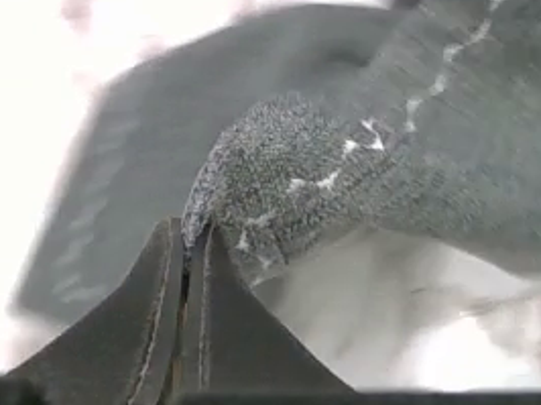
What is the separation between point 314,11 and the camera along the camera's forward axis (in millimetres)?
473

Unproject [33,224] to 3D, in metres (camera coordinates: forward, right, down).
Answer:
(0.412, -0.124, 0.011)

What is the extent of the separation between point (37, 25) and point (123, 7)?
0.051 metres

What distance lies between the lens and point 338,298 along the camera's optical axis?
1.380 feet

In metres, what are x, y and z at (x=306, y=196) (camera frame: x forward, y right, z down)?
(0.154, 0.007, -0.001)

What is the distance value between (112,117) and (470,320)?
0.220 m

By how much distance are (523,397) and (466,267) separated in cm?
41.2

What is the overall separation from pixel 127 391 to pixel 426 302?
365 mm

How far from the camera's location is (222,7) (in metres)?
0.466

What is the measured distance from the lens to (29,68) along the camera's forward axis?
439mm

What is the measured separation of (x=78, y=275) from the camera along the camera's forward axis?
406 millimetres

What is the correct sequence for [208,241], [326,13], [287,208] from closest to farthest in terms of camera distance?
[208,241], [287,208], [326,13]

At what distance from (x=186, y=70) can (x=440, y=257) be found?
0.174 m

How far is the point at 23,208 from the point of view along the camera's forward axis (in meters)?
0.413

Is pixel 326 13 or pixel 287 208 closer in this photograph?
pixel 287 208

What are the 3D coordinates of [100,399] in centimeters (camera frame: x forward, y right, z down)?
(7.1, -1.5, 1.7)

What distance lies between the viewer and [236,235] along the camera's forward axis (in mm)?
149

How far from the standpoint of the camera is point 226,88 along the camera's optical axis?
1.457 feet

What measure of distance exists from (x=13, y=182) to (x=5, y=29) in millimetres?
94

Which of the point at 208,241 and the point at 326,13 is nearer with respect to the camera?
the point at 208,241

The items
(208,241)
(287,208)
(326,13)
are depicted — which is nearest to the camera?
(208,241)

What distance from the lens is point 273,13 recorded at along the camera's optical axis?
46.9cm
